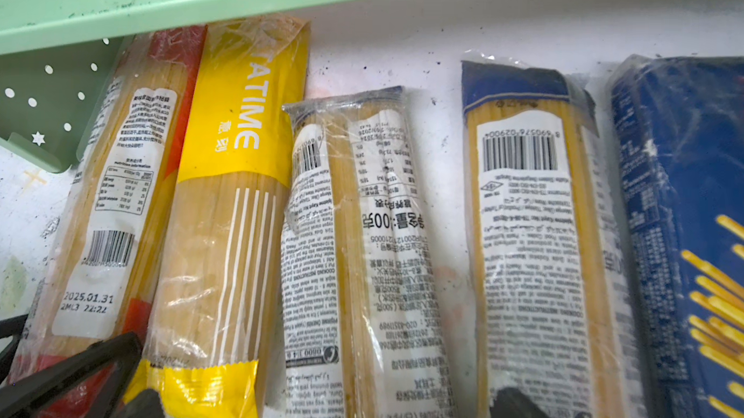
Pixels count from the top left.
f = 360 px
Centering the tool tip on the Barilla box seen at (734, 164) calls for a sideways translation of 164 mm right.
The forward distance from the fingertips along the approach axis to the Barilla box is 72 mm.
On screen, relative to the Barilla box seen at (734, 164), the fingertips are lower.
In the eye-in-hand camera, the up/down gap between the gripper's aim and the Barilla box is 36 mm up.
